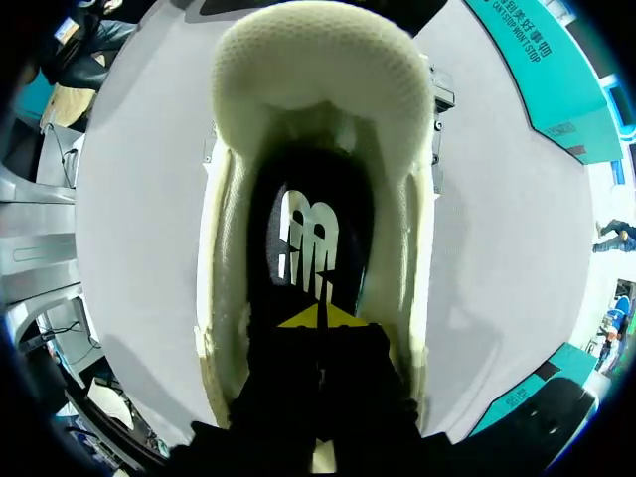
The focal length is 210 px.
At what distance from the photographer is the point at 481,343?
0.485 feet

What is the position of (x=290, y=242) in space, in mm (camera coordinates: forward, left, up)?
(103, 16, -7)

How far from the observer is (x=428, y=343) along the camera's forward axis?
0.146 metres

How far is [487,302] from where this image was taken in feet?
0.478

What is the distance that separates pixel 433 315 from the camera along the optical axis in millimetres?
145

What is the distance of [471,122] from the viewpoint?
0.453 ft

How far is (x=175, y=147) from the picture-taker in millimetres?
136

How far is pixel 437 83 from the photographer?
79 millimetres

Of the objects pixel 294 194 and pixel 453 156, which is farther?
pixel 453 156

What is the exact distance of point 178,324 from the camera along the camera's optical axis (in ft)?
0.470

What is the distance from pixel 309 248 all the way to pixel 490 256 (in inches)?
6.41

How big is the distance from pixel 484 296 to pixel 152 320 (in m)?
0.320

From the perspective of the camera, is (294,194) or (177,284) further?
(177,284)

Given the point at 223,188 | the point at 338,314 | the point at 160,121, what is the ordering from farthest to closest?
the point at 160,121 → the point at 338,314 → the point at 223,188

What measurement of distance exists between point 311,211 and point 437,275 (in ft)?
0.370

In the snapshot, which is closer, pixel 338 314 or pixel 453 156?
pixel 338 314

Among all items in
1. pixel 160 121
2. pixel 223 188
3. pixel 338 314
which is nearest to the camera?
pixel 223 188

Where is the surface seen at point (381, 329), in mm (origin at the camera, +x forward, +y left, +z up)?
(74, -23, -39)

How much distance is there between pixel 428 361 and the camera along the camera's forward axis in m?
0.147

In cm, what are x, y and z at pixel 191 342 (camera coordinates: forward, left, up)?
(14.4, 12.0, -10.4)

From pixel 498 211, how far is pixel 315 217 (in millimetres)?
168

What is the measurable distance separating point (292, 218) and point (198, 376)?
19.5 centimetres

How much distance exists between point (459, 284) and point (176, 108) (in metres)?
0.293
